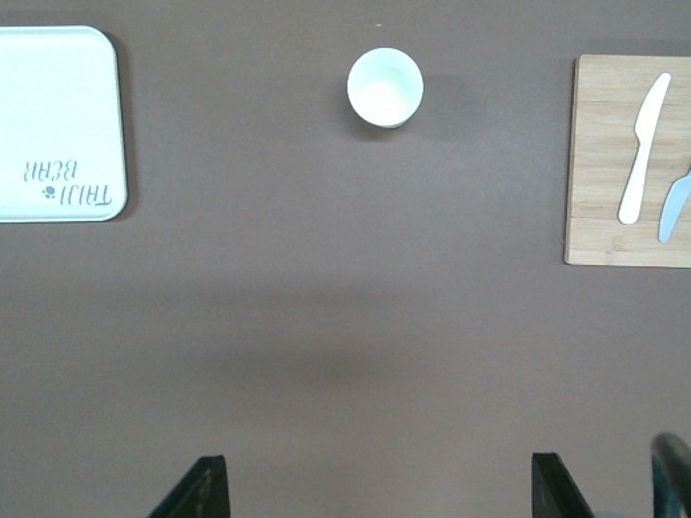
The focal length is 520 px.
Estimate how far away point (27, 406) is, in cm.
64.5
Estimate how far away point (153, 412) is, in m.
0.64
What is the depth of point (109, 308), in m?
0.63
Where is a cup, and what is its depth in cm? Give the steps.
Location: (385, 79)
Opposite edges: (367, 121), (402, 52)
Span in pixels = √((402 − 367)² + (121 − 52)²) = 77 px
True span ≈ 7.6 cm
Distance = focal length × true span / span in pixels = 520 × 7.6 / 77 = 51.3 cm
